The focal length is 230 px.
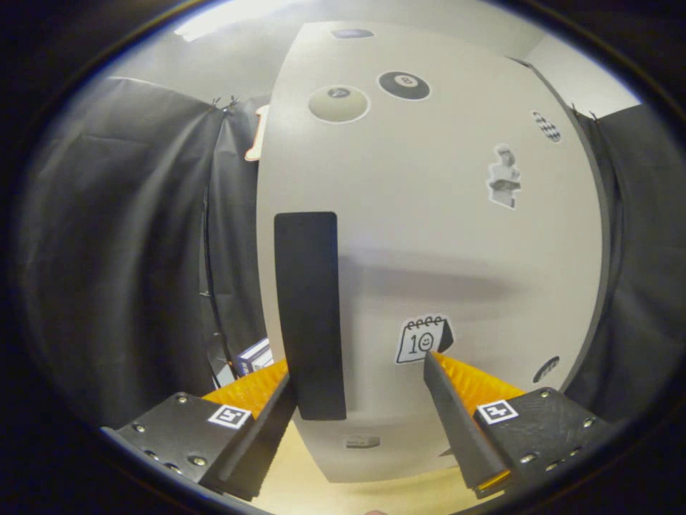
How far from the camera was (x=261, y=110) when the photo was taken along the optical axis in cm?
71.6

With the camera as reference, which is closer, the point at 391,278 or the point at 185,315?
the point at 391,278

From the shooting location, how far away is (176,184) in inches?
25.47

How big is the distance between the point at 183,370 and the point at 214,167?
36.14 inches

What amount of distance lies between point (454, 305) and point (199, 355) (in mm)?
967

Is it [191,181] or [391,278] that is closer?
[391,278]

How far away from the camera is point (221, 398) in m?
0.083

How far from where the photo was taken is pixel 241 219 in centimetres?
77.5

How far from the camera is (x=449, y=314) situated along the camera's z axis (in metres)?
0.136

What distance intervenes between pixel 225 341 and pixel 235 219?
21.33 inches

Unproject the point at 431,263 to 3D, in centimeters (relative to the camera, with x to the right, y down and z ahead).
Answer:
(5.4, 0.4, 13.5)

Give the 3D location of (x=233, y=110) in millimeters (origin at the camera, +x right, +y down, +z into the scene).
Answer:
(-505, -740, 744)

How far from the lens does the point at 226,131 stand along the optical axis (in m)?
0.756

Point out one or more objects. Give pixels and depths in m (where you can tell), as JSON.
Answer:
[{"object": "small box", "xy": [254, 355], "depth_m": 0.527}, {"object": "black handle strip", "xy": [307, 315]}, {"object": "white cabinet door", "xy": [432, 235], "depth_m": 0.134}]

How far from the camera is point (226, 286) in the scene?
0.790m

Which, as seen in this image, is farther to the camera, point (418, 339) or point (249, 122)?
point (249, 122)

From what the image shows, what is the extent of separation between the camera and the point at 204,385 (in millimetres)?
710
